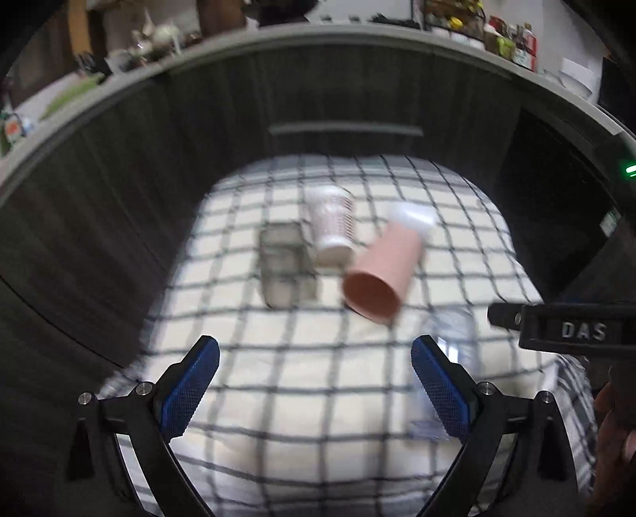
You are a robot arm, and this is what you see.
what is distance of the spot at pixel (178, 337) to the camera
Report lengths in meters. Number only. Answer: 0.272
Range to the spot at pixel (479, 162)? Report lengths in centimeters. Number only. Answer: 81.9
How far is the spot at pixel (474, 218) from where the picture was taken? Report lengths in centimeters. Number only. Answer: 37.8
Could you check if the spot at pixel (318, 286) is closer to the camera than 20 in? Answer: yes
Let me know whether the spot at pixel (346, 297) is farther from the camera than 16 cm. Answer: yes
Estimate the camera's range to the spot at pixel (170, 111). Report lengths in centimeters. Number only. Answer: 69.3
